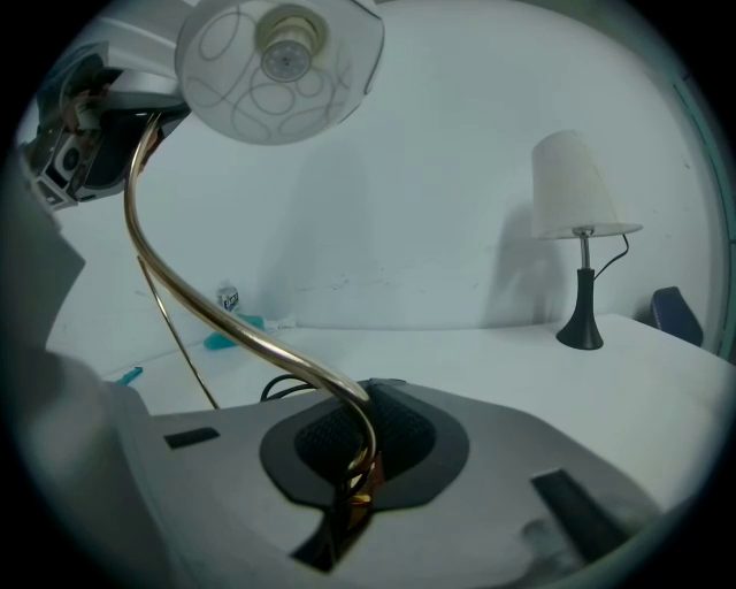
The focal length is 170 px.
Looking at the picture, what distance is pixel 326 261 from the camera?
0.481m

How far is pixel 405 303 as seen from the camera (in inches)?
16.66

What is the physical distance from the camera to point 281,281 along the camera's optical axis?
1.793 feet

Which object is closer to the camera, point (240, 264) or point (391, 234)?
point (391, 234)

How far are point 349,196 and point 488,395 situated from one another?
0.506 meters

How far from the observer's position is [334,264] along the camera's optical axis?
47.3cm

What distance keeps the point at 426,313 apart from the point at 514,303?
0.216m

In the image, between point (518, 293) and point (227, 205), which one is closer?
point (518, 293)

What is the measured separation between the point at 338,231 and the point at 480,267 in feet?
1.206

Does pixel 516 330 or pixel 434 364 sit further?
pixel 516 330

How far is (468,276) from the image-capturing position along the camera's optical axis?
366 millimetres

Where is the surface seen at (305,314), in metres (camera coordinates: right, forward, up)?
(-0.203, 0.529, -0.069)

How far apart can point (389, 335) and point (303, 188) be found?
503mm

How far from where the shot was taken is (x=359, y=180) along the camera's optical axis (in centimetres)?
41.7

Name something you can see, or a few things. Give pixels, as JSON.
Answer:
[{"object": "globe shade", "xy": [276, 64]}]

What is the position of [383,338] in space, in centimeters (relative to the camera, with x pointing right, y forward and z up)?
(3.2, 37.9, -10.3)

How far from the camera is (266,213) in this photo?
21.13 inches

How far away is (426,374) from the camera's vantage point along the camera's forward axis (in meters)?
0.232
